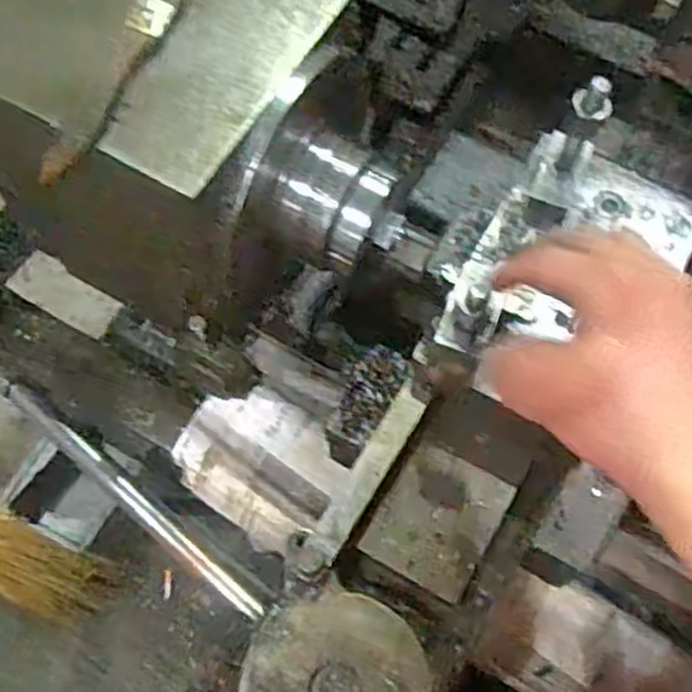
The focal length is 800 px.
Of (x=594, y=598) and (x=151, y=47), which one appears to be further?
(x=594, y=598)

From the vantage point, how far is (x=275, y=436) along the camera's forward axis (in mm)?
618

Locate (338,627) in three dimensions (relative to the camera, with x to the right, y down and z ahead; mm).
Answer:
(-3, 152, 416)

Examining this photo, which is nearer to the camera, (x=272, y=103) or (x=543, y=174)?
(x=272, y=103)

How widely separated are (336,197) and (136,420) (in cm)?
31.1

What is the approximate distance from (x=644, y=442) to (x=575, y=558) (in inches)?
7.65

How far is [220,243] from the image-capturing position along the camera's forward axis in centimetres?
40.7

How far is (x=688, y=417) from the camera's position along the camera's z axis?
0.294 metres

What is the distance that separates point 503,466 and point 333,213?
0.177m

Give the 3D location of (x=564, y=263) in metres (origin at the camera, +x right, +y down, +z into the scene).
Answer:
(0.088, -0.032, 0.324)

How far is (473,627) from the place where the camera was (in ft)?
1.461

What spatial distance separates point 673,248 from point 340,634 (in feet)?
0.985

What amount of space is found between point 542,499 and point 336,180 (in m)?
0.219

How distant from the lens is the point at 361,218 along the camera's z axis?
43.2cm

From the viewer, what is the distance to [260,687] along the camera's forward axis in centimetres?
40.4

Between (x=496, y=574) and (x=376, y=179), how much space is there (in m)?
0.234

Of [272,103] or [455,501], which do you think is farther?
[455,501]

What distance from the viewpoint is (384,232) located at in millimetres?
448

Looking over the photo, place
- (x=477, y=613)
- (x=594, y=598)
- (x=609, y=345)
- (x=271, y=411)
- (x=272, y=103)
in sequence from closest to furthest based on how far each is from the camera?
(x=609, y=345)
(x=272, y=103)
(x=477, y=613)
(x=594, y=598)
(x=271, y=411)

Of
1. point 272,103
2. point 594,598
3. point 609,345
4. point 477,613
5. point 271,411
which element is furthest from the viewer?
point 271,411

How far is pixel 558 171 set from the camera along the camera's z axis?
48.6cm

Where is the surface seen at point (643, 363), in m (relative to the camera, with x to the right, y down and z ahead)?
(0.111, 0.008, 0.297)

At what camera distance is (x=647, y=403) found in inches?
11.71
